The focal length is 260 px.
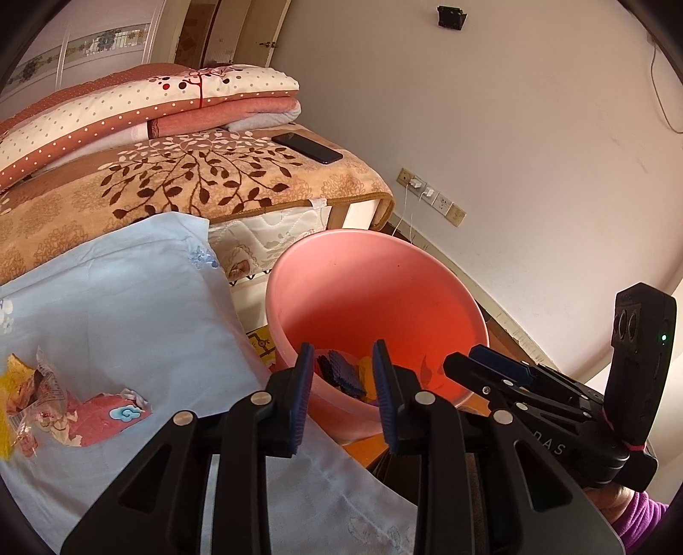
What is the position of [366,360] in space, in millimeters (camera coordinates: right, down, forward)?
(39, 131, 423)

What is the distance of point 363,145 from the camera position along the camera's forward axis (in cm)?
143.7

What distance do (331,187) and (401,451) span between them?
1.534 ft

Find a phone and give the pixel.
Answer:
[307, 148]

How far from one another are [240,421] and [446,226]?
1.334 metres

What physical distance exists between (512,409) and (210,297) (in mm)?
240

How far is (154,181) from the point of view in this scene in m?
0.296

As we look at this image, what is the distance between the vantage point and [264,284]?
539mm

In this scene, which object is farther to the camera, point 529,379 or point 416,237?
point 416,237

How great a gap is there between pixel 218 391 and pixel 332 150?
0.516m

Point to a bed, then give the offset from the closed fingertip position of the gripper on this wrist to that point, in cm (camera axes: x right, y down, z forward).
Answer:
(192, 175), offset (-22.8, -19.6, 19.9)

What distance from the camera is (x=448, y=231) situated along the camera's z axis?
1.235 m

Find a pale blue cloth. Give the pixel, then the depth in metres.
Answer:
[128, 308], 0.181 metres

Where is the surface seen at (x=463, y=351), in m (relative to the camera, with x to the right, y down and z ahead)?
(0.134, 0.077, 0.263)

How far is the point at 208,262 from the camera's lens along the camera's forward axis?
25.8 centimetres

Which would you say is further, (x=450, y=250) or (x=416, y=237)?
(x=416, y=237)

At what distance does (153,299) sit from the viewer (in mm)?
198

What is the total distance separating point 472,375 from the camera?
5.68 inches

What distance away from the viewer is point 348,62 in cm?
126.7
